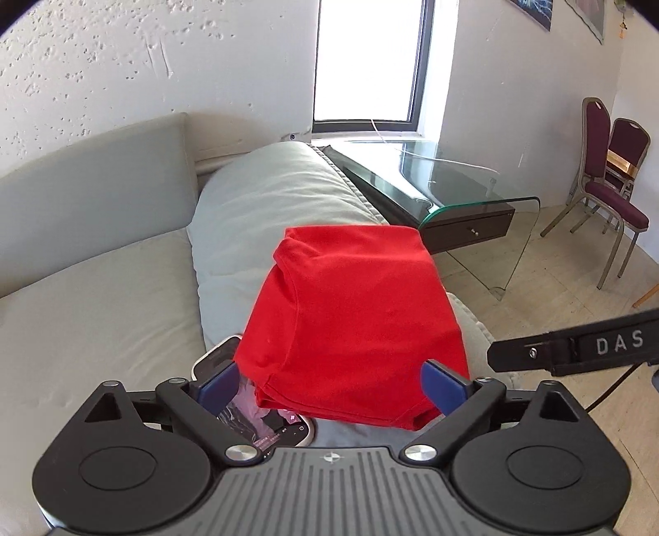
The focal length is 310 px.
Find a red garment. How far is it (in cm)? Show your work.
Location: (351, 311)
Edges: (253, 308), (461, 335)
Size in the image = √((461 - 253)² + (335 - 308)²) = 210 px
Real size ≈ 21.4 cm
Distance = focal length · real size / size in the image = 310 · 21.4 / 210 = 31.6 cm
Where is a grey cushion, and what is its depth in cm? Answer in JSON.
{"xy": [122, 186], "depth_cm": 49.7}
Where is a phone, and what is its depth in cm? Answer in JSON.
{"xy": [266, 429], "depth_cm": 26.3}
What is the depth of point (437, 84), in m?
0.851
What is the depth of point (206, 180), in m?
0.616
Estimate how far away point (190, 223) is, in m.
0.583
